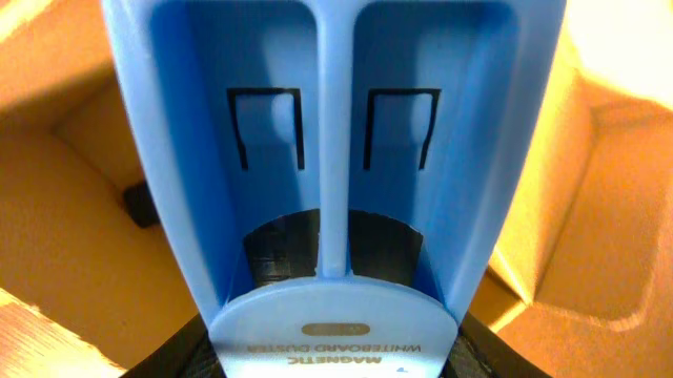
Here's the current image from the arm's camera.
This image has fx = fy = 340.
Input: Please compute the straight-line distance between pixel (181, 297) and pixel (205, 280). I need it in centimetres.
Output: around 13 cm
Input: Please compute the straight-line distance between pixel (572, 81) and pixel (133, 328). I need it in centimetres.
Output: around 25 cm
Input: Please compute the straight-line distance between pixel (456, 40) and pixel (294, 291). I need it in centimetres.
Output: around 5 cm
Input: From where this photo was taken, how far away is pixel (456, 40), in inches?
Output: around 2 in
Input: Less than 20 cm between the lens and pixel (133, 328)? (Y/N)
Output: Y
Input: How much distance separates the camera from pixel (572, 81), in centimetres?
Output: around 19 cm
